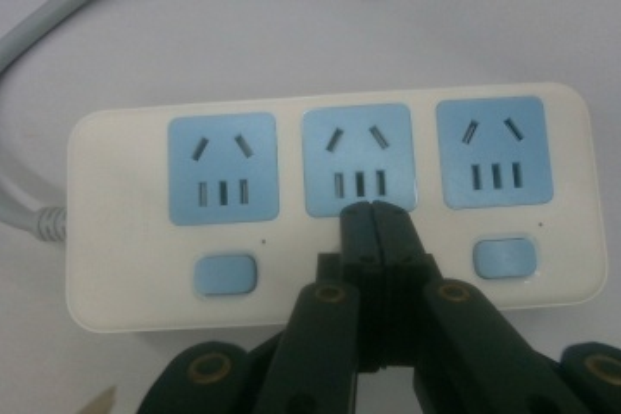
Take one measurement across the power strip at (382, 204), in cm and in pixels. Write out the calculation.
Real span ≈ 16.4 cm
Endpoints: (68, 225), (598, 190)
Span in the image = √((598 − 68)² + (225 − 190)²) = 531 px
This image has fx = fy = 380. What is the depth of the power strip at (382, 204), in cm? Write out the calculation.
Distance from the camera = focal length × real span ÷ span in the image = 380 × 16.4 ÷ 531 = 11.7 cm
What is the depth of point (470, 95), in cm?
11.8
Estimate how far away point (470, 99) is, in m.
0.117
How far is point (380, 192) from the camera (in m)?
0.114
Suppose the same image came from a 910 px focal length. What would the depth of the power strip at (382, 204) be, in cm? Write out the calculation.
Distance from the camera = focal length × real span ÷ span in the image = 910 × 16.4 ÷ 531 = 28.1 cm
